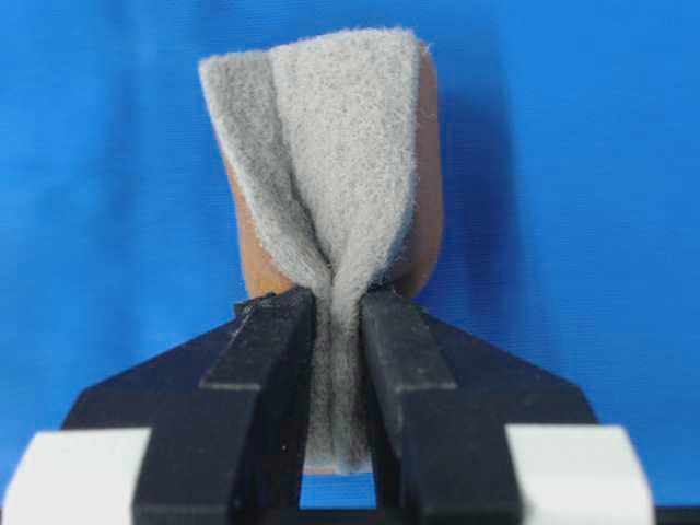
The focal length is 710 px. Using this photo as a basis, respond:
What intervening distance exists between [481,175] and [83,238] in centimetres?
11.2

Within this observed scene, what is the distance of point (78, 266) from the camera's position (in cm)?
19.9

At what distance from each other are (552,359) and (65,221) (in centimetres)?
13.9

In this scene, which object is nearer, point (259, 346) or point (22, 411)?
point (259, 346)

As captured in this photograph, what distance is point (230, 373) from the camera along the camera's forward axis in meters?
0.09

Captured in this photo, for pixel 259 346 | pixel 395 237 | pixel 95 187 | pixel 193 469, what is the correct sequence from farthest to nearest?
1. pixel 95 187
2. pixel 395 237
3. pixel 259 346
4. pixel 193 469

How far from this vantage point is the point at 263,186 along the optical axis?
15.6 cm

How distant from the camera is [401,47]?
157 mm

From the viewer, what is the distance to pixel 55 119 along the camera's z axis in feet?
0.68

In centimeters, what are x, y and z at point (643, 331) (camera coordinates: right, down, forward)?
(7.6, 1.5, 18.0)

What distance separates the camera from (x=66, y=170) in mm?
204

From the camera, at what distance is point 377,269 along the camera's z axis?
0.15 m

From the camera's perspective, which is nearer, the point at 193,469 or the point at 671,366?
the point at 193,469

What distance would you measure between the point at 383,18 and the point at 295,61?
0.05m

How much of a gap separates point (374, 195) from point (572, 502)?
3.78 inches

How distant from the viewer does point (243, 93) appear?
0.16 m

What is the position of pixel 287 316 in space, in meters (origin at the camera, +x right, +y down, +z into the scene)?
(-0.010, 0.007, 0.118)

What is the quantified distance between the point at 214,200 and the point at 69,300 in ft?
0.16

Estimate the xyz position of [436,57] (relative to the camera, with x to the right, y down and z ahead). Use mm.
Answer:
(25, -60, 198)

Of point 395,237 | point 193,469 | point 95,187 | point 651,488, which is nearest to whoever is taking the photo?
point 193,469

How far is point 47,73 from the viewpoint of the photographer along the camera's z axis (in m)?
0.21

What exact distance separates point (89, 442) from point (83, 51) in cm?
16.8
